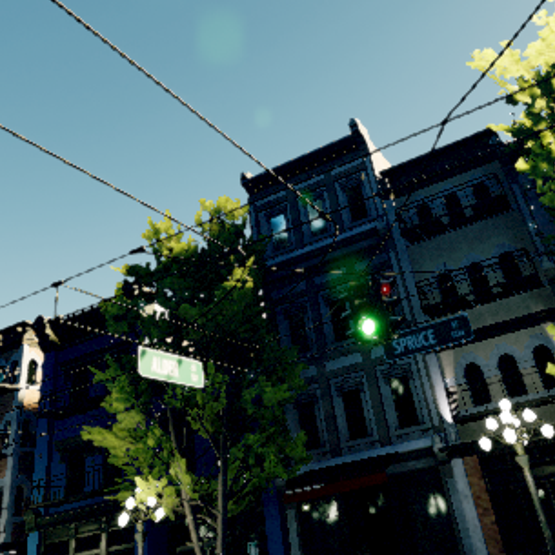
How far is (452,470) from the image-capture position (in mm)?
16895

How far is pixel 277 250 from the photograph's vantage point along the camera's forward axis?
21880 mm

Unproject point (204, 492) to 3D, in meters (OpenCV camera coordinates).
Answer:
(-1.97, 5.66, 17.59)

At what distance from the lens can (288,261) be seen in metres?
21.0

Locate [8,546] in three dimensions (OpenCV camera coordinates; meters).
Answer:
(-10.09, 9.74, 24.59)

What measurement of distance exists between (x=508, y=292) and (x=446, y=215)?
2.75m

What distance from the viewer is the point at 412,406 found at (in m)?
18.0

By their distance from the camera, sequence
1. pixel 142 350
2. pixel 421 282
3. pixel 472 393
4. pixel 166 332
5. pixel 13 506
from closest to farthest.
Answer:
pixel 142 350
pixel 472 393
pixel 166 332
pixel 421 282
pixel 13 506

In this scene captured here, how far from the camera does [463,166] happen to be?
1886cm

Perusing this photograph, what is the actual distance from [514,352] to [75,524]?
16275 mm

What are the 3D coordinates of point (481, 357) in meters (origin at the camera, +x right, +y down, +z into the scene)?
(5.87, 2.11, 17.35)

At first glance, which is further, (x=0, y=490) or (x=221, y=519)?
(x=0, y=490)

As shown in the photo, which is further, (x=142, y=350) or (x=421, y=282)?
(x=421, y=282)

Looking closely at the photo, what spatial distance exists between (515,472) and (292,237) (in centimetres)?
1015

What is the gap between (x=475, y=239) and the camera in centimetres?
1821

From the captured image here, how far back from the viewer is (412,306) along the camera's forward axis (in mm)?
18605

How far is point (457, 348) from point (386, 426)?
121 inches

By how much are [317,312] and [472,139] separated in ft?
25.6

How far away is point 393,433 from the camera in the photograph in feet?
59.1

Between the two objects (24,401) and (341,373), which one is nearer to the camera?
(341,373)

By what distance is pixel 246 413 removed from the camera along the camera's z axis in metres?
16.4

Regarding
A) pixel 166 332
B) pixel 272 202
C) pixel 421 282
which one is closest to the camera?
pixel 166 332

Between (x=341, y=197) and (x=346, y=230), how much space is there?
1.32 meters
